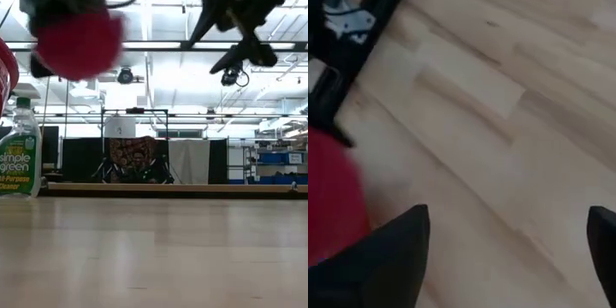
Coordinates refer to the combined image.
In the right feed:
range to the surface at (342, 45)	0.557 m
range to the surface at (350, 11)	0.561 m
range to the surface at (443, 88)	0.451 m
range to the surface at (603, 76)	0.322 m
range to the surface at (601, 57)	0.328 m
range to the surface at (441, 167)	0.424 m
